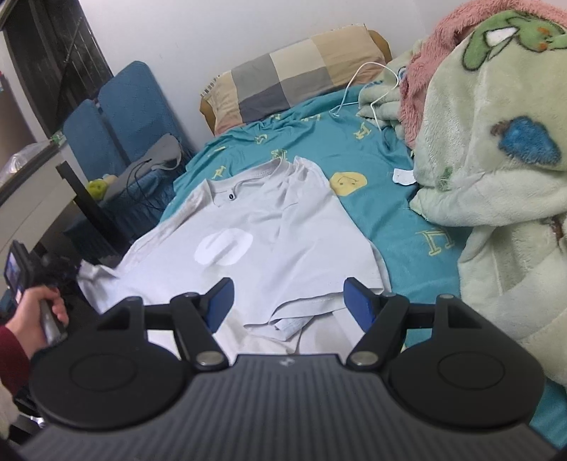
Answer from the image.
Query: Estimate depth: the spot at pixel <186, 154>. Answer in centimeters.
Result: 121 centimetres.
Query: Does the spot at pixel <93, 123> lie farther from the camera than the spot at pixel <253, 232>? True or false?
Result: True.
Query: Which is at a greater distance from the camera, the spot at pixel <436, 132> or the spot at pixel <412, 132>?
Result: The spot at pixel <412, 132>.
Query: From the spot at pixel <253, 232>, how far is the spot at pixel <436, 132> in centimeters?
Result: 30 centimetres.
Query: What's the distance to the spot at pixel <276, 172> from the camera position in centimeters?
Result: 51 centimetres.
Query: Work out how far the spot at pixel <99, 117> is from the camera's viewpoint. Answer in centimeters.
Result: 114 centimetres.
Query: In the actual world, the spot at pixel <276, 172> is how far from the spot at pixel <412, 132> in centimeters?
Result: 27 centimetres.
